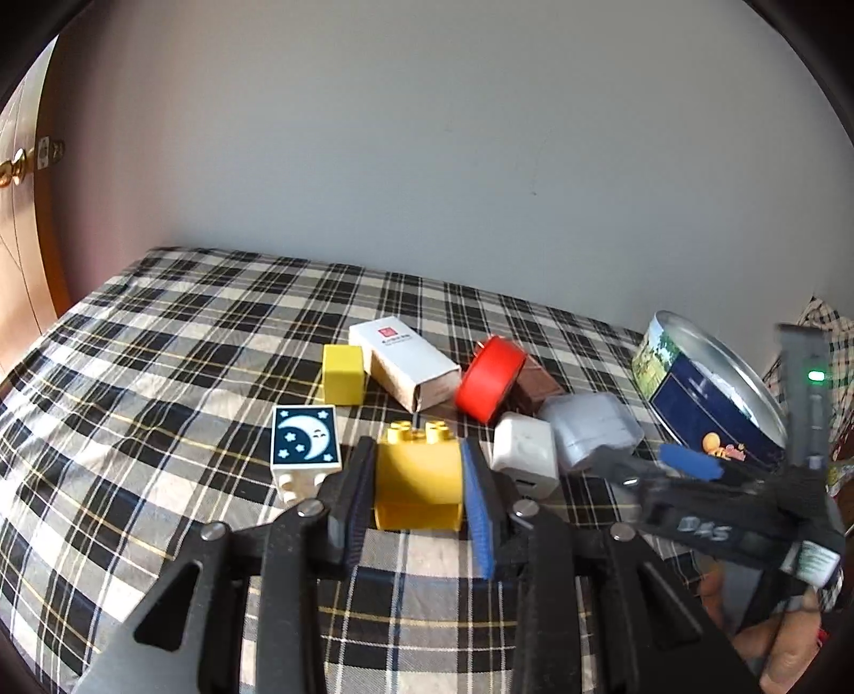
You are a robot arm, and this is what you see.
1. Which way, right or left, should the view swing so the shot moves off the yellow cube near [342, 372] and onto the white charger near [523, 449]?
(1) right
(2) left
1
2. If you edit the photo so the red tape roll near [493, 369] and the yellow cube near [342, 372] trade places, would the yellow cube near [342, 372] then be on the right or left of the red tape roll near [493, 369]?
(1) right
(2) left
1
